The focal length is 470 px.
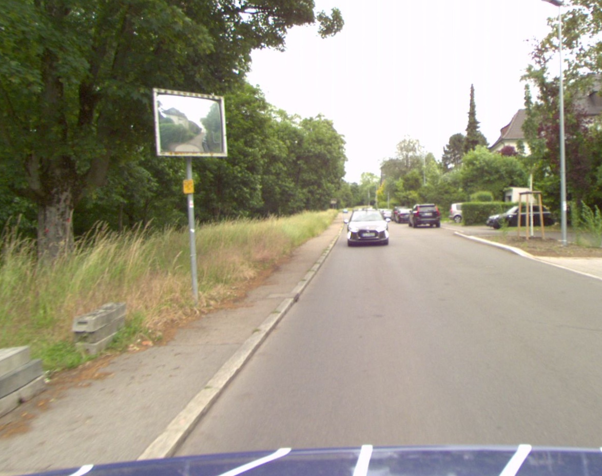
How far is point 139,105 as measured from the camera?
354 inches

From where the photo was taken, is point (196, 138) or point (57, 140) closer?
point (196, 138)

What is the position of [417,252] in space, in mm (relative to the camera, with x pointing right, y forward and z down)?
(4201, 16150, 504)

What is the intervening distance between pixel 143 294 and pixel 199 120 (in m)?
2.63

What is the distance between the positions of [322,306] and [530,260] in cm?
772

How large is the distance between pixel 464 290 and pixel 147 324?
220 inches

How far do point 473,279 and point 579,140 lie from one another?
1428 centimetres

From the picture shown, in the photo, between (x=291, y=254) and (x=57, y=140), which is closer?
(x=57, y=140)

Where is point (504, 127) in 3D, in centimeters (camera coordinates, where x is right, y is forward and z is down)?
(2573, 5490, -1385)

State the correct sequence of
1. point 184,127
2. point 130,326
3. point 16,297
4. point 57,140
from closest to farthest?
point 130,326 → point 184,127 → point 16,297 → point 57,140

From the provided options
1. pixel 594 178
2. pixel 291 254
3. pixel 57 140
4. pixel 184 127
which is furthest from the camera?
pixel 594 178

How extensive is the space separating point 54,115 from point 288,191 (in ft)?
139

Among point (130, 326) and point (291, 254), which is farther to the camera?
point (291, 254)

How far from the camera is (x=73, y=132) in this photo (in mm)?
11364

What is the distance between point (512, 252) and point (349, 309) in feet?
27.8

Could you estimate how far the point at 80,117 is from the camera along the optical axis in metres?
11.4

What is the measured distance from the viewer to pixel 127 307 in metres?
6.49

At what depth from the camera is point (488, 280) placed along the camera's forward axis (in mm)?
9807

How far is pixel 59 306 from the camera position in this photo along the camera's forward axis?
6.54m

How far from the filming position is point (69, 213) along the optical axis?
10.9 metres

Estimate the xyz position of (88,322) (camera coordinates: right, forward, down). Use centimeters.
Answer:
(-248, 609, 99)

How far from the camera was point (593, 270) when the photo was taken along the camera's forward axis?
10141mm

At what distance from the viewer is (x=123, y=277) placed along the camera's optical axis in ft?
26.6
